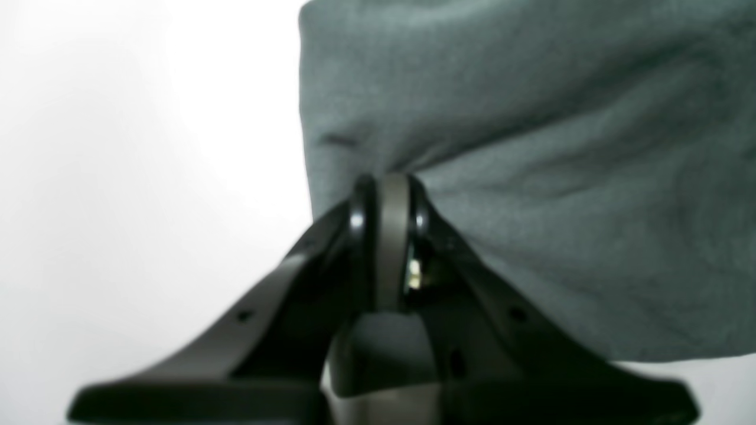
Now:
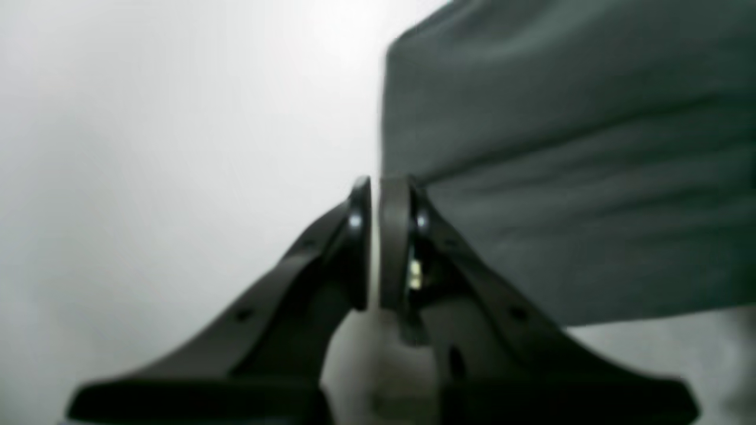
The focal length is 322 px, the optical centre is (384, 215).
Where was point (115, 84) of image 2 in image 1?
out of view
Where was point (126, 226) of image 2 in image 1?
out of view
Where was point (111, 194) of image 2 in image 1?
out of view
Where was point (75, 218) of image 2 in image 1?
out of view
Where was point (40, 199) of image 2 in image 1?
out of view
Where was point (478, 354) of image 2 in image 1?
on the gripper
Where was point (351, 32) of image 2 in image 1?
out of view
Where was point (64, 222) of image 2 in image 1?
out of view
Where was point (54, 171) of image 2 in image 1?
out of view
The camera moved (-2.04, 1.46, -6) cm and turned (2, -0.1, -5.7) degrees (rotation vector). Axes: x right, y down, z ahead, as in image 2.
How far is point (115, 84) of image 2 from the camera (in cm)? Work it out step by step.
In image 1: out of view, so can't triangulate
Depth by eye ≈ 14.8 cm
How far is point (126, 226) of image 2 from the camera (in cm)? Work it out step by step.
In image 1: out of view, so can't triangulate
Depth by eye ≈ 16.6 cm
